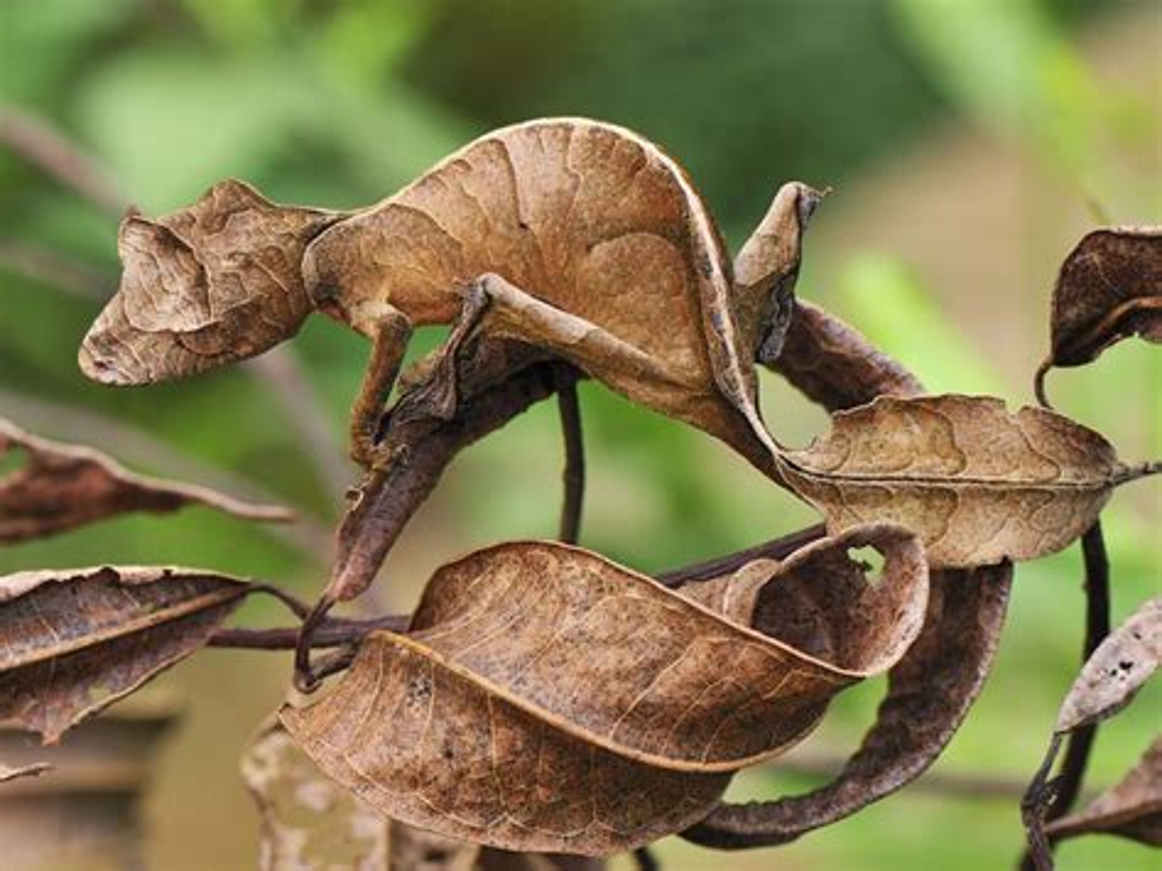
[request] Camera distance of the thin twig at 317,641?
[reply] Depth: 186mm.
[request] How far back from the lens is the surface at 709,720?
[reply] Estimated at 175mm.
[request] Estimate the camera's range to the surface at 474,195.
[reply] Maybe 177mm.
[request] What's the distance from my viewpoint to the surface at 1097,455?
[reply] I'd estimate 186mm.
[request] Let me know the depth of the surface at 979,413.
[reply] I'd say 183mm.
